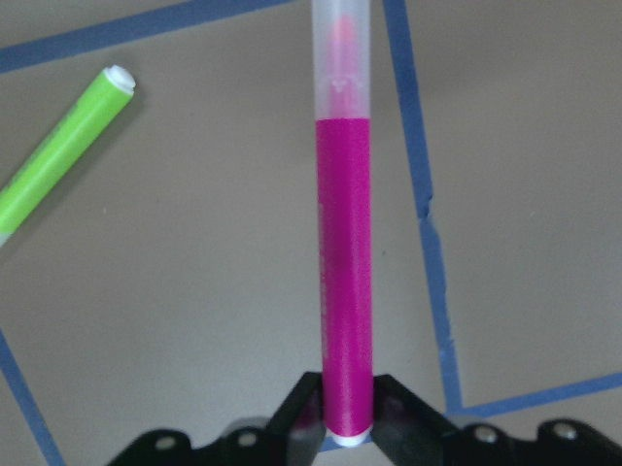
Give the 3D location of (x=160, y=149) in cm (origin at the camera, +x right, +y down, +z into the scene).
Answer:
(-7.3, -4.0, 21.7)

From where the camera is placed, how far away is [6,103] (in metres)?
0.210

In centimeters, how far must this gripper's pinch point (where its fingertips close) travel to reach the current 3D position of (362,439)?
2.0

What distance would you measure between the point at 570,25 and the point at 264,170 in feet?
0.510

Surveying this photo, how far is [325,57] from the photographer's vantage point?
122mm

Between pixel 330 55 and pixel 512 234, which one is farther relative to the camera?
pixel 512 234

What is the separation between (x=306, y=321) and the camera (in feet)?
0.807

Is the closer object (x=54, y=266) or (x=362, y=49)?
(x=362, y=49)

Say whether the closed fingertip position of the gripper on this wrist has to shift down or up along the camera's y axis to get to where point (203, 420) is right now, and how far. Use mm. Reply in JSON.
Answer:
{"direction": "down", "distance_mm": 52}

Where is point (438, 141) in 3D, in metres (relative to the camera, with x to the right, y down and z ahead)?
(0.061, -0.044, 0.218)

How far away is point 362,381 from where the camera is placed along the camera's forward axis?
0.461ft

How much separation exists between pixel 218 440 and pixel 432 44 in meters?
0.184

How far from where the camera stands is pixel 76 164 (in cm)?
21.8

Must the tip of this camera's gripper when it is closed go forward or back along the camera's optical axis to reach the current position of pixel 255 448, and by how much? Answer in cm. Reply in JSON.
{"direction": "back", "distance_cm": 5.3}

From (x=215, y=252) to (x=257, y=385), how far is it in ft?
0.271

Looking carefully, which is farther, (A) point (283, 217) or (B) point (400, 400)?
(A) point (283, 217)

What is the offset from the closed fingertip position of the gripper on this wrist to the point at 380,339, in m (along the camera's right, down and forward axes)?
(0.025, 0.001, 0.089)

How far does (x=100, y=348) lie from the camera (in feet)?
0.814

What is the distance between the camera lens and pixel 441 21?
0.665 feet

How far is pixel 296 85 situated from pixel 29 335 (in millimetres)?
195

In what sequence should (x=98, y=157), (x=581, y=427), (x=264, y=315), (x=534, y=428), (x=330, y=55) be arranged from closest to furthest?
1. (x=581, y=427)
2. (x=330, y=55)
3. (x=98, y=157)
4. (x=264, y=315)
5. (x=534, y=428)

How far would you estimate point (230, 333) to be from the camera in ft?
0.810

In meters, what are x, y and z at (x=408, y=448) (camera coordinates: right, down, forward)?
(0.023, 0.051, 0.107)

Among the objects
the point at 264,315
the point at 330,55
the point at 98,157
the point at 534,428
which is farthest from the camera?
the point at 534,428

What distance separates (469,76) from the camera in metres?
0.210

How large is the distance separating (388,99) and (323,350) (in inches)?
5.06

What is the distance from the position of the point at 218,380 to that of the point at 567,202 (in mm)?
209
